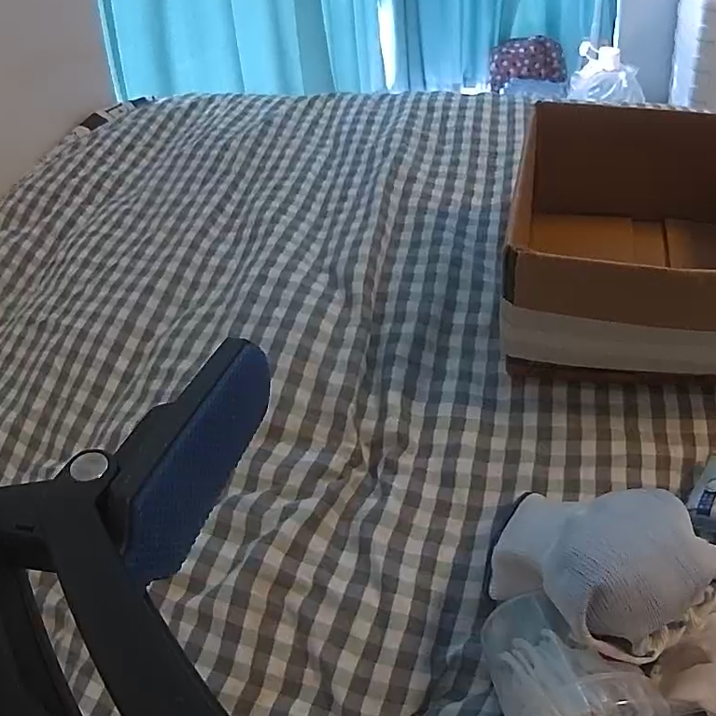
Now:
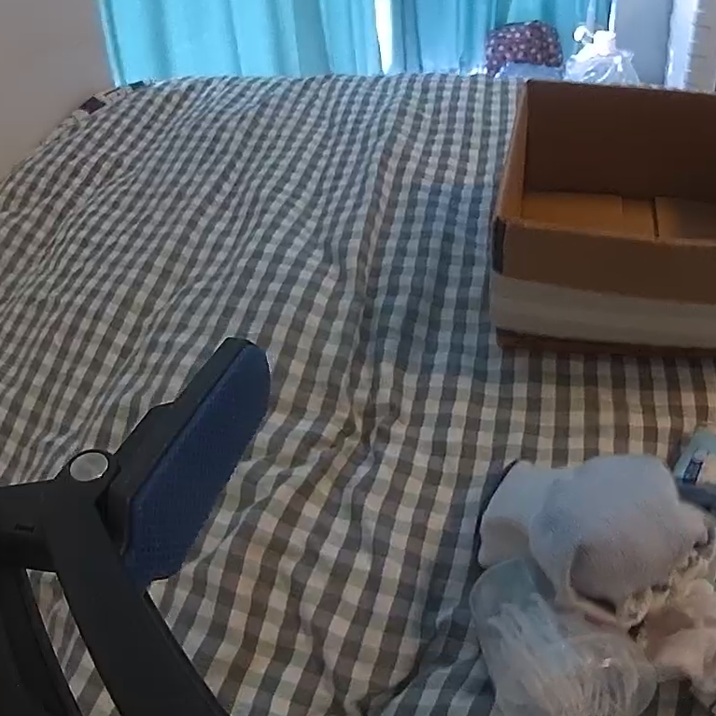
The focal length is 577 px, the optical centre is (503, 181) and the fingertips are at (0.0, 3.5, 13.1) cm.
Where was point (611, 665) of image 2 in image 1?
[627, 703]
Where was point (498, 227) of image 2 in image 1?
[508, 255]
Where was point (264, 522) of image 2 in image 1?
[271, 556]
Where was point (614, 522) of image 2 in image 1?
[629, 559]
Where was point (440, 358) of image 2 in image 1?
[448, 386]
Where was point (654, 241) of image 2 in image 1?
[668, 270]
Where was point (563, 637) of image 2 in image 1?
[577, 675]
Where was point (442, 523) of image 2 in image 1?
[452, 555]
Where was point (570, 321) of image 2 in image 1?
[582, 350]
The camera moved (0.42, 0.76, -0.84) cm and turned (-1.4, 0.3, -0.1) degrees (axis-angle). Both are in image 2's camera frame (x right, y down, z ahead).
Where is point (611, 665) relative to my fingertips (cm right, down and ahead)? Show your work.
In image 1: (627, 703)
Lens distortion: too large to triangulate
Depth by eye: about 16.7 cm
Right of the camera: about 4.3 cm
Down from the camera: about 19.4 cm
Offset = (right, down, depth) - fingertips = (4.3, 19.4, 16.7) - (0.0, 3.5, 13.1) = (4.3, 15.9, 3.6) cm
Between the fingers? no
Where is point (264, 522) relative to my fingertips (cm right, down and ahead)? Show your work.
In image 1: (271, 556)
Lens distortion: too large to triangulate
Depth by eye: about 24.1 cm
Right of the camera: about -12.4 cm
Down from the camera: about 17.6 cm
Offset = (right, down, depth) - fingertips = (-12.4, 17.6, 24.1) - (0.0, 3.5, 13.1) = (-12.4, 14.1, 11.0) cm
Between the fingers? no
